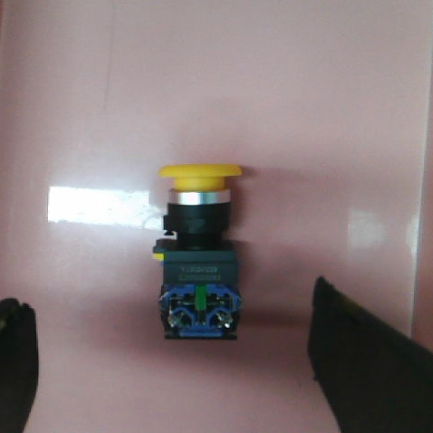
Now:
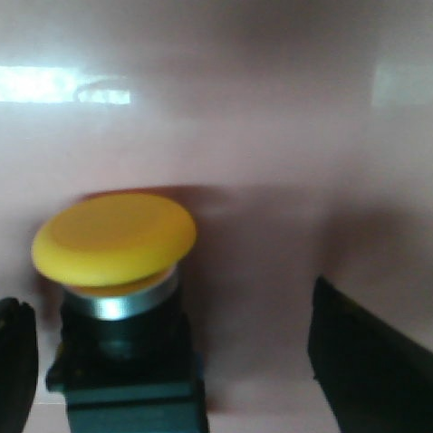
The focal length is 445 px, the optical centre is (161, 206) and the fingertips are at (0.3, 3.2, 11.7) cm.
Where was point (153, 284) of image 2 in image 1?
[215, 192]
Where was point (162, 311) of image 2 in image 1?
[218, 208]
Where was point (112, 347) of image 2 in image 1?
[190, 224]
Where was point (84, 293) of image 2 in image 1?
[179, 192]
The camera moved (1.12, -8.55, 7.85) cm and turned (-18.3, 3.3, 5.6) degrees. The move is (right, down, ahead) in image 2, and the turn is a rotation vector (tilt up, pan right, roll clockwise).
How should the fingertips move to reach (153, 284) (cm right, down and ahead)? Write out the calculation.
In image 1: (215, 192)
Lens distortion: small
Corrected for the turn = (215, 192) rotated by (18.3, -3.3, -5.6) degrees = (183, 39)
Shift in y = 39 - 284 = -245 px
Pixels from centre = 39 - 206 = -167 px
Depth = (focal length * move down - pixels from centre * move ahead) / shift = (445 * (-8.55) - (-167) * 7.85) / (-245) = (-3804.75 - (-1310.95)) / (-245) = -2493.8 / (-245) = 10.2 cm
Right of the camera = (x - centre x) * depth / focal length = (153 - 161) * 10.2 / 445 = -0.2 cm
Down from the camera = (y - centre y) * depth / focal length = (284 - 206) * 10.2 / 445 = 1.8 cm
Offset = (right, down, depth) - fingertips = (-0.2, 1.8, 10.2) - (0.3, 3.2, 11.7) = (-0.5, -1.4, -1.5) cm
Would the fingertips close on that exact spot? no
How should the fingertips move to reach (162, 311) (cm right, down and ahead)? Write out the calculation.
In image 1: (218, 208)
Lens distortion: small
Corrected for the turn = (218, 208) rotated by (18.3, -3.3, -5.6) degrees = (187, 57)
Shift in y = 57 - 311 = -254 px
Pixels from centre = 57 - 206 = -149 px
Depth = (focal length * move down - pixels from centre * move ahead) / shift = (445 * (-8.55) - (-149) * 7.85) / (-254) = (-3804.75 - (-1169.65)) / (-254) = -2635.1 / (-254) = 10.4 cm
Right of the camera = (x - centre x) * depth / focal length = (162 - 161) * 10.4 / 445 = 0.0 cm
Down from the camera = (y - centre y) * depth / focal length = (311 - 206) * 10.4 / 445 = 2.5 cm
Offset = (right, down, depth) - fingertips = (0.0, 2.5, 10.4) - (0.3, 3.2, 11.7) = (-0.3, -0.7, -1.3) cm
Would the fingertips close on that exact spot? maybe
